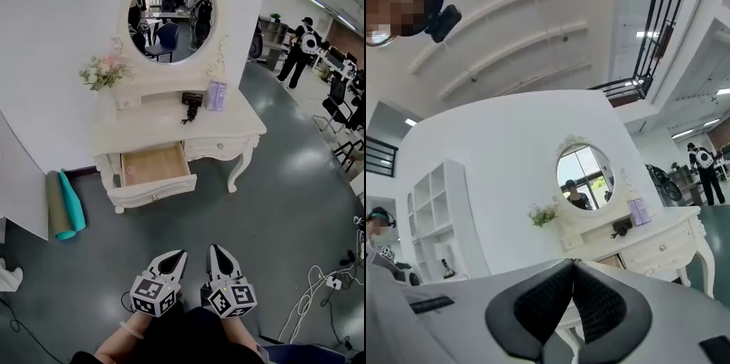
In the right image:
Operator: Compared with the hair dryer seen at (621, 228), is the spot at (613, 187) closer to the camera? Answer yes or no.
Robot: No.
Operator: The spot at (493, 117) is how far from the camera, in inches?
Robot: 58.0 inches.
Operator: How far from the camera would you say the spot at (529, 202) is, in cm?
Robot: 114.0 centimetres.
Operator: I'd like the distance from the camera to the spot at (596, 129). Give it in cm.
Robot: 108.2 centimetres.
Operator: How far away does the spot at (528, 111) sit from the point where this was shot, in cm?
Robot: 133.4 centimetres.
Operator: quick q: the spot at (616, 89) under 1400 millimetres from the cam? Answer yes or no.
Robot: No.
